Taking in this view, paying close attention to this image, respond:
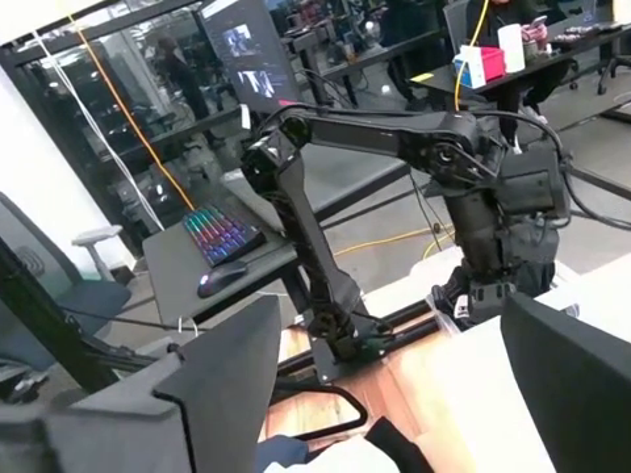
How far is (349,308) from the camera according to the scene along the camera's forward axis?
735 millimetres

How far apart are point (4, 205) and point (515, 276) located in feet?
7.87

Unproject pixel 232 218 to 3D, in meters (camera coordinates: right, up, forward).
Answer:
(-0.254, 0.055, 1.362)

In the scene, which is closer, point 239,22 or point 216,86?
point 239,22

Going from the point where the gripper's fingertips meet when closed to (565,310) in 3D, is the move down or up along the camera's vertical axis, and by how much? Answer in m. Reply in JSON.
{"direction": "down", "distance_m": 0.065}

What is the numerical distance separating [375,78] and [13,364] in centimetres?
312.7

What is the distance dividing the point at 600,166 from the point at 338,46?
2163mm

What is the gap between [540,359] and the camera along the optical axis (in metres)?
0.08

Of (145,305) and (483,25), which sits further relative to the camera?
(145,305)

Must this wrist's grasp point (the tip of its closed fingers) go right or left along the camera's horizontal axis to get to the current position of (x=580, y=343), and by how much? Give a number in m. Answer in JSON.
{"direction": "right", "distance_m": 0.025}

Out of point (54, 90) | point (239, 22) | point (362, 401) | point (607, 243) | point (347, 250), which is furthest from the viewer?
point (54, 90)

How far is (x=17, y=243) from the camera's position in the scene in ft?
7.15

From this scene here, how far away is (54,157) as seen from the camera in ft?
10.93

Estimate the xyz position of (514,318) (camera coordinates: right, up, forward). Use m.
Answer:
(0.046, -0.019, 0.093)

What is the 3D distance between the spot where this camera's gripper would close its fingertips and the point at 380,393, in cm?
64.2

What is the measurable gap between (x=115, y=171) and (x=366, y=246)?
222.7 centimetres

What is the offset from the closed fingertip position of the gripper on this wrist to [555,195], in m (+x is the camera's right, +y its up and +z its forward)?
(0.224, 0.061, 0.306)

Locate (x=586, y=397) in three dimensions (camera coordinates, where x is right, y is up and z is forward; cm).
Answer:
(4.7, -2.8, 6.9)

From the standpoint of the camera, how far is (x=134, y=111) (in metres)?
3.57

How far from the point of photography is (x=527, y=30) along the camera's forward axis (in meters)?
2.17

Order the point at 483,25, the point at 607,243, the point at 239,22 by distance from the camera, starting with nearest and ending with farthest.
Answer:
the point at 239,22
the point at 607,243
the point at 483,25

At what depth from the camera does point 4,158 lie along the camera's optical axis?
3.04 metres

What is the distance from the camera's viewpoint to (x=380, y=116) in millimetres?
506

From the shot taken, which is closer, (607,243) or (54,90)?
(607,243)

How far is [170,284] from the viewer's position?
3.896 ft

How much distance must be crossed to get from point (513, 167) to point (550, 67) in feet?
8.32

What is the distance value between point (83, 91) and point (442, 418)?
3708 millimetres
